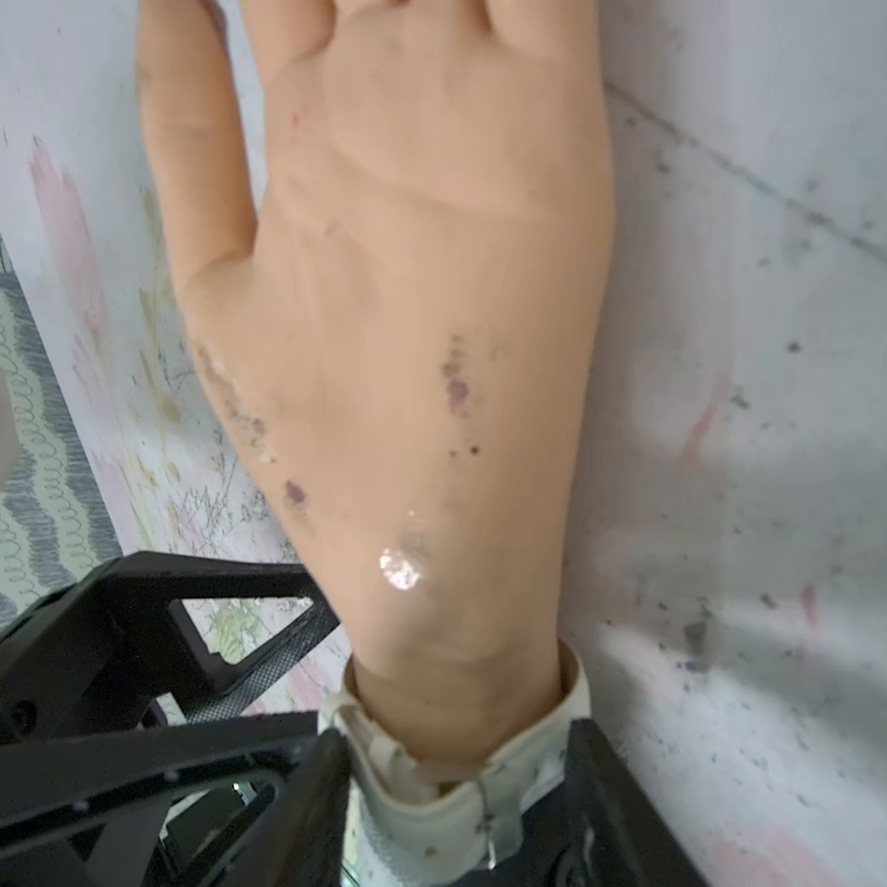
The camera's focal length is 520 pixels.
From where this photo was taken, how far away is the pale cream strap (m)? A rough figure will do. Return JSON.
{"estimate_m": 0.09}
